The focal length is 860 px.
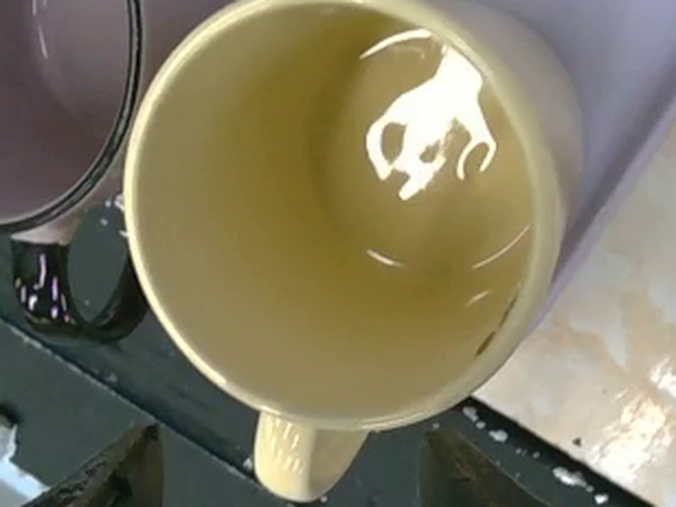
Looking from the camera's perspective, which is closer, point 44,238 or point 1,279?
point 44,238

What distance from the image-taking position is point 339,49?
223 millimetres

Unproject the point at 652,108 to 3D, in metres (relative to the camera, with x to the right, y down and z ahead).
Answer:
(0.078, -0.035, 0.218)

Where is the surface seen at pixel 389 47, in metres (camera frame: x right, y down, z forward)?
(0.013, -0.053, 0.230)

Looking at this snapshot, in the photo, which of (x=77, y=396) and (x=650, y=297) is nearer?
(x=650, y=297)

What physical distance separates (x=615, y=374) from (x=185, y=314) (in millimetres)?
132

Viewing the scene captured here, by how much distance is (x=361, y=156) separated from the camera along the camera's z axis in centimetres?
23.8

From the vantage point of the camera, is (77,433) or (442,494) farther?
(77,433)

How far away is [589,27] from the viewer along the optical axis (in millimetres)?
220

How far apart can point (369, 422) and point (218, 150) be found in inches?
2.62

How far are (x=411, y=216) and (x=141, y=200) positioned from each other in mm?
93

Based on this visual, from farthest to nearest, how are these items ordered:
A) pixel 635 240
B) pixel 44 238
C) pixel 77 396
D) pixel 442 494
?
1. pixel 77 396
2. pixel 635 240
3. pixel 44 238
4. pixel 442 494

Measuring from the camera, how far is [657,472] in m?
0.244

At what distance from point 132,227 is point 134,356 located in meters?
0.129

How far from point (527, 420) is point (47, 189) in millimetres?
149

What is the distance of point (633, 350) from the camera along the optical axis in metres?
0.238

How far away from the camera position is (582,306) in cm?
24.0

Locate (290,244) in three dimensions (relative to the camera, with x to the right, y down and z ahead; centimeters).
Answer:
(-1.2, -0.2, 20.9)

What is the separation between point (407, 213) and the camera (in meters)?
0.239

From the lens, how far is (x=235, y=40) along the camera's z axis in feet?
0.524

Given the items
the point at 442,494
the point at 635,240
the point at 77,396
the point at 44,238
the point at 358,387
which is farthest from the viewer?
the point at 77,396

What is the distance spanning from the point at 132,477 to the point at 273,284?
78mm

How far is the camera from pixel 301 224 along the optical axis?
218 mm
